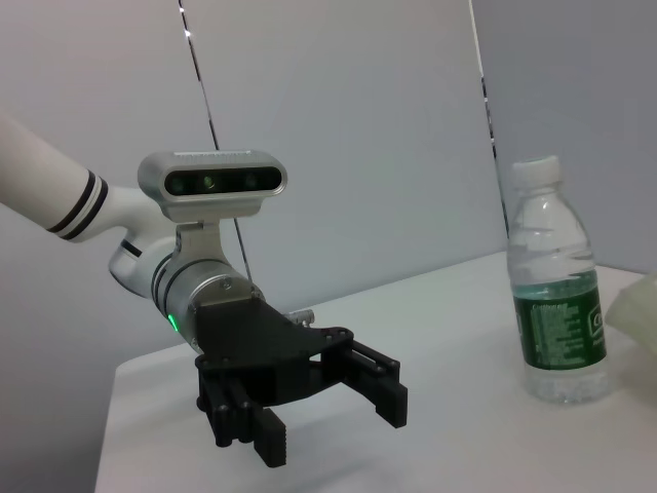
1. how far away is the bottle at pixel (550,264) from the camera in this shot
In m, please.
0.429
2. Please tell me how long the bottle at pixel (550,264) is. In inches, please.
6.9
